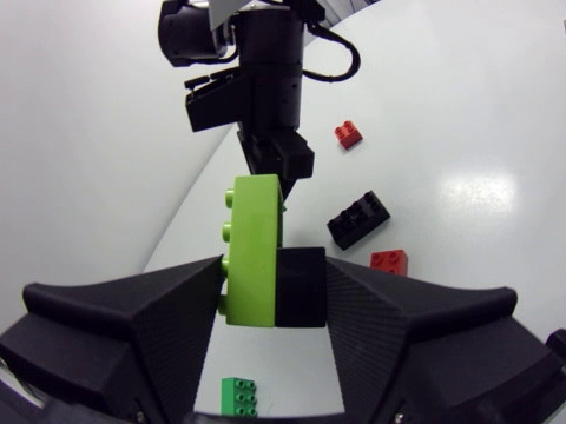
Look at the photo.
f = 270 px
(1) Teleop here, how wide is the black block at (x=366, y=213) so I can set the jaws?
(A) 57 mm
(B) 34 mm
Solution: (B) 34 mm
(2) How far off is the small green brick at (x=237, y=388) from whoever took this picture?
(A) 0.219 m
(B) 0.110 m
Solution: (A) 0.219 m
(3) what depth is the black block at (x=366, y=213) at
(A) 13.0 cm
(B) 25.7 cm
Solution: (B) 25.7 cm
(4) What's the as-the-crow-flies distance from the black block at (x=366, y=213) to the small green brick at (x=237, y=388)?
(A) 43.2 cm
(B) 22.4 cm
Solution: (B) 22.4 cm
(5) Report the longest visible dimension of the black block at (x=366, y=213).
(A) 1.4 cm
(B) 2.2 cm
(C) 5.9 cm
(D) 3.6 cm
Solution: (C) 5.9 cm
